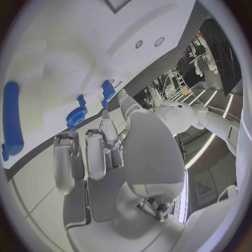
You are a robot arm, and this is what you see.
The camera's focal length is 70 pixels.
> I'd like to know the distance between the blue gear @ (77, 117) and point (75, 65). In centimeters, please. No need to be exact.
Just about 13 centimeters.
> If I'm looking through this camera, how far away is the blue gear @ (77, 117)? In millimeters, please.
The camera is 158 millimeters from the blue gear @ (77, 117).
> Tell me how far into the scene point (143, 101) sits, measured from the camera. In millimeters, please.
Close to 1810 millimeters.
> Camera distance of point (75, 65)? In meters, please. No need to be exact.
0.06 meters, roughly.
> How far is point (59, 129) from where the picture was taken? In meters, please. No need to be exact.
Roughly 0.16 meters.
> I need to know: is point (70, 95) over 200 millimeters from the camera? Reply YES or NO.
NO
